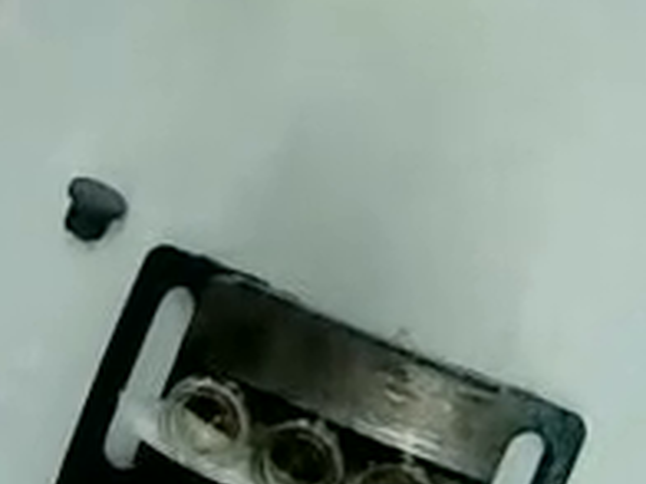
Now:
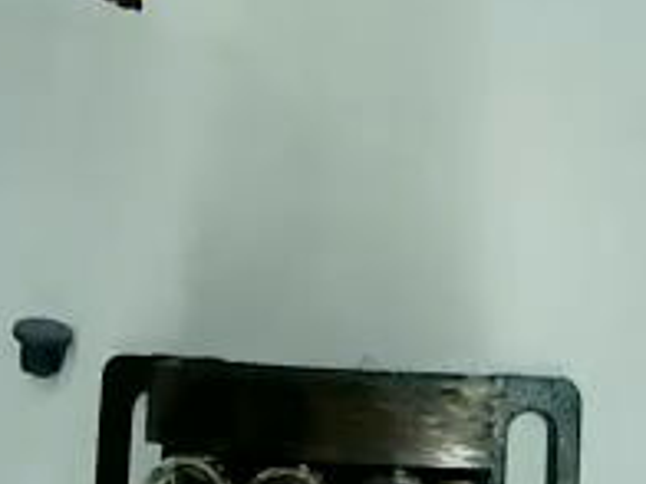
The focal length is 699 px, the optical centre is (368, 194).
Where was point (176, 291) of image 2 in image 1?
[242, 201]
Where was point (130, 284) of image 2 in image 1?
[199, 179]
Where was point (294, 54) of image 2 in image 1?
[434, 12]
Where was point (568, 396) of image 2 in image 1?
[573, 431]
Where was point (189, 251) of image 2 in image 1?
[268, 166]
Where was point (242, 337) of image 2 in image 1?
[292, 267]
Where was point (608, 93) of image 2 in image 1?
out of view
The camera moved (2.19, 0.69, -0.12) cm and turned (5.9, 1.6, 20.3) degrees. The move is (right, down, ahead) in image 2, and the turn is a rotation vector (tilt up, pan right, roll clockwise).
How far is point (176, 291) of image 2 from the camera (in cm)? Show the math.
Same point in image 1: (242, 201)
Lens distortion: too large to triangulate
Depth by eye ~ 20.5 cm
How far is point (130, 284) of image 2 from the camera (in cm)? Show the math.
Same point in image 1: (199, 179)
Lens distortion: too large to triangulate
Depth by eye ~ 20.6 cm
